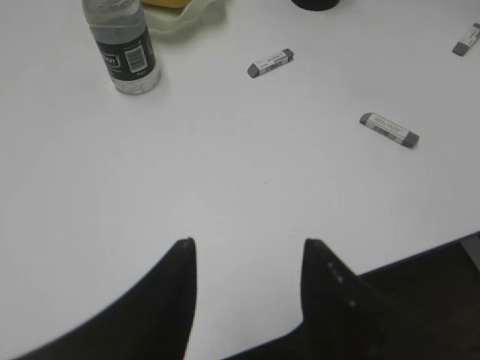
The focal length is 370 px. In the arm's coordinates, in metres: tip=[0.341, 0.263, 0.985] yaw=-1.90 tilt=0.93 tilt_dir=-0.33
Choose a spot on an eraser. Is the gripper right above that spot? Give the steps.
Eraser: at (373, 121)
Spot straight below the gripper: (243, 348)
Gap right in the picture ≈ 0.146 m
Gap up in the picture ≈ 0.232 m
Picture right, in the arm's axes = (cos(yaw), sin(yaw)) = (cos(-1.90), sin(-1.90)) = (-0.323, -0.946)
Picture up, in the arm's axes = (-sin(yaw), cos(yaw)) = (0.946, -0.323)
Move = gap right · picture right + gap up · picture up = 0.146 · (-0.323, -0.946) + 0.232 · (0.946, -0.323) = (0.172, -0.213) m
Goal = tip + move = (0.341, 0.263) + (0.172, -0.213) = (0.513, 0.050) m
Distance to move = √(0.172² + (-0.213)²) = 0.274 m
Lined up (within 0.02 m)? 0.274 ≥ 0.02, so no
